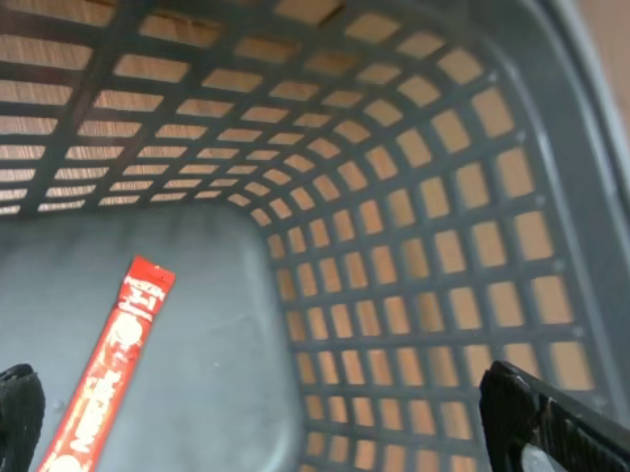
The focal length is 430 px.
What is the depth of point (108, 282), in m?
0.281
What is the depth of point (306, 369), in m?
0.339
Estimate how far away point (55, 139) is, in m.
0.180
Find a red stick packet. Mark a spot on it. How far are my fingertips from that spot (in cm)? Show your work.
Where the fingertips would meet: at (259, 387), depth ~ 9.5 cm
Red stick packet: at (147, 282), depth ~ 29.2 cm
Ahead = object depth - fingertip depth = 29.2 - 9.5 = 19.7 cm
Right of the fingertips ~ -7.9 cm
Down from the fingertips ~ -0.3 cm
Distance = sqrt(ahead**2 + right**2 + down**2) = sqrt(19.7**2 + (-7.9)**2 + (-0.3)**2) = 21.2 cm
